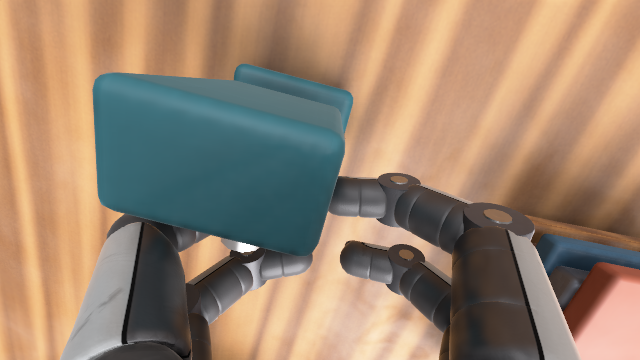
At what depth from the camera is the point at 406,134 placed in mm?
162

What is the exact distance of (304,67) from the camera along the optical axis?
0.153 meters

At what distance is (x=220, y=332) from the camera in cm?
22.9

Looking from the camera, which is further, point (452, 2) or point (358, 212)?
point (452, 2)

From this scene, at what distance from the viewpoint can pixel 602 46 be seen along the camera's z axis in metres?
0.141

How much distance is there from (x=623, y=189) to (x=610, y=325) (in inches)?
3.72

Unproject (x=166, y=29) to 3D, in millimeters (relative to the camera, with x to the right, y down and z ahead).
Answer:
(-89, -87, 151)

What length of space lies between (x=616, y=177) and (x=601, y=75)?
0.066 m

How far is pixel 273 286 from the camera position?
20.8 cm

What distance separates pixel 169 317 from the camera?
49 mm

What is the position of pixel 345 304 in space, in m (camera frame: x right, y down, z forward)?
(0.021, 0.100, 0.210)

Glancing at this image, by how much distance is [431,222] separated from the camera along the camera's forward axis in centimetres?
8.3

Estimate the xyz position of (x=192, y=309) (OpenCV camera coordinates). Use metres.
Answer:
(-0.044, 0.045, 0.090)

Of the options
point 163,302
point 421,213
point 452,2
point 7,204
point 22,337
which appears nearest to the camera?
point 163,302

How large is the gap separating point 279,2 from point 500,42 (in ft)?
0.404

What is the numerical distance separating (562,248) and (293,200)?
6.45 inches

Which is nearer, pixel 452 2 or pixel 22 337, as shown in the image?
pixel 452 2

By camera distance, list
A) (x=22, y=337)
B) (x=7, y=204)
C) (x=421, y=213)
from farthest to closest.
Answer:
(x=22, y=337), (x=7, y=204), (x=421, y=213)

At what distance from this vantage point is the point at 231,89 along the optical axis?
72mm

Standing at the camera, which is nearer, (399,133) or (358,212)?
(358,212)

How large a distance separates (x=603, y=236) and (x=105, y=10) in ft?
1.083

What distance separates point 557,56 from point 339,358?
267 mm

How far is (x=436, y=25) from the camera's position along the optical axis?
14.2 cm
